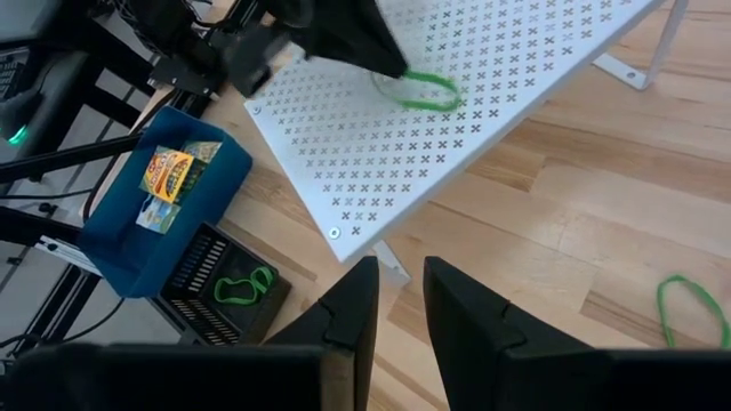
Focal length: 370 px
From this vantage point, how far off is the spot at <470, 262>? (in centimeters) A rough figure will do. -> 37cm
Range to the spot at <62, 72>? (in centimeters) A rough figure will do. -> 82cm
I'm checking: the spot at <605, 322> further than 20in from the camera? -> No
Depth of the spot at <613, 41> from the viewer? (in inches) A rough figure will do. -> 10in
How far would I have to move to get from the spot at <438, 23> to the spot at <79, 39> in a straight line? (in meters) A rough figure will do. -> 0.90m
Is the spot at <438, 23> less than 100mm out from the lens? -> No
